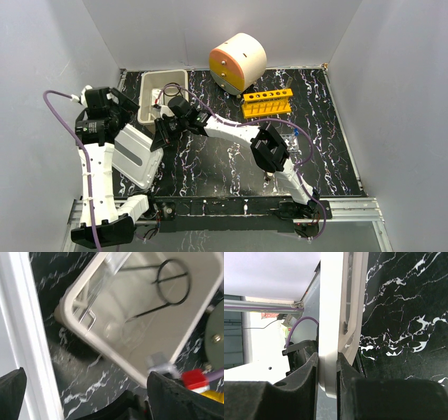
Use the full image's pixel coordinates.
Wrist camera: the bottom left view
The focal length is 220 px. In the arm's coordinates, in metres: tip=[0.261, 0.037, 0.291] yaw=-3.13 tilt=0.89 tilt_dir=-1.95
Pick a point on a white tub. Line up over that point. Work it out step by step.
White tub: pixel (204, 292)
Going straight down, the gripper lands at: (48, 359)
Offset right in the picture ~ 0.309 m
Offset up in the picture ~ 0.106 m
Picture right, in the arm's axes = (cos(yaw), sin(yaw)) = (cos(-3.13), sin(-3.13)) = (-1.000, -0.012)
Picture up, in the arm's axes = (-sin(yaw), cos(yaw)) = (0.012, -1.000)
Move = offset right * picture right + offset up * picture up = 0.309 * (-1.000, -0.012) + 0.106 * (0.012, -1.000) = (-0.308, -0.110) m
Target = tip + move = (0.261, 0.037) + (-0.308, -0.110) = (-0.047, -0.073) m
Distance to move = sqrt((-0.308)**2 + (-0.110)**2) = 0.327 m
Lined up already (within 0.02 m)? 0.327 >= 0.02, so no
